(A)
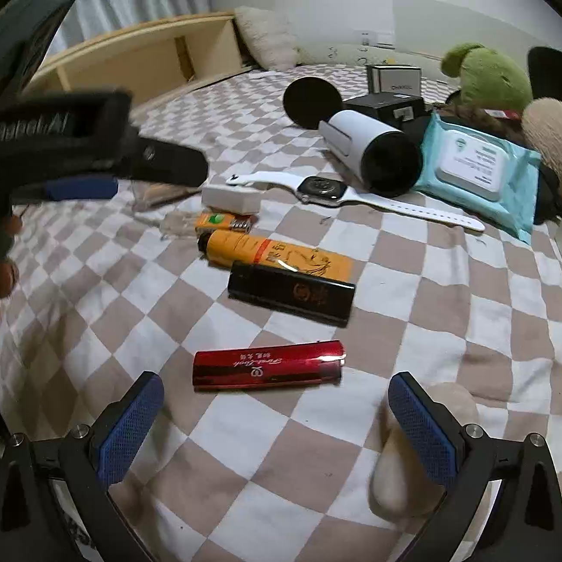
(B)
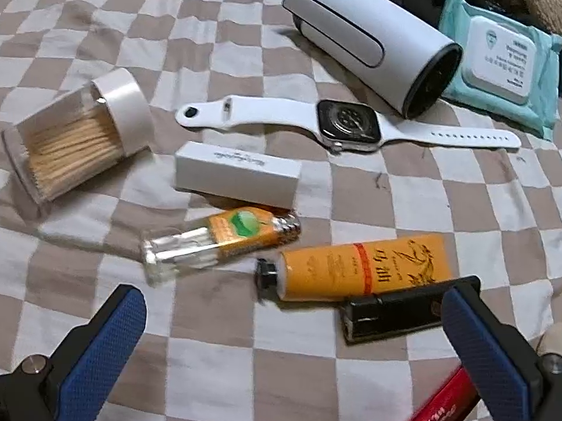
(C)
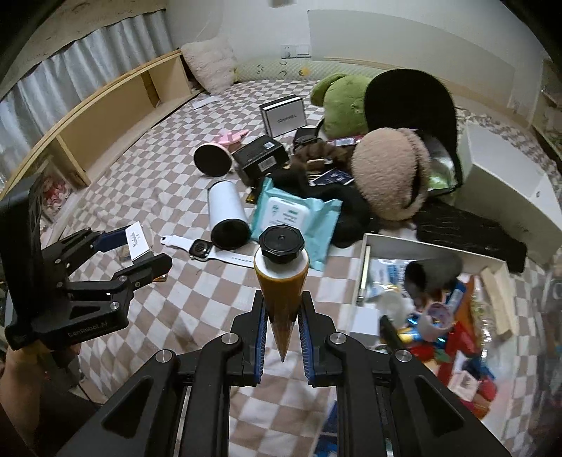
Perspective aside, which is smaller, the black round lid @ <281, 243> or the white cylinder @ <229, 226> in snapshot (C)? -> black round lid
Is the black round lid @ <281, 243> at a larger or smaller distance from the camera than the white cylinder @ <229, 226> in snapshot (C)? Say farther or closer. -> closer
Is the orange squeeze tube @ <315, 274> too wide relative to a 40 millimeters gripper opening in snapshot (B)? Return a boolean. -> False
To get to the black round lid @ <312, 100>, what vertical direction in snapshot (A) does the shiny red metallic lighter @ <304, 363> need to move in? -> up
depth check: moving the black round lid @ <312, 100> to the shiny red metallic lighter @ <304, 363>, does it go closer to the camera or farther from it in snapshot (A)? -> closer
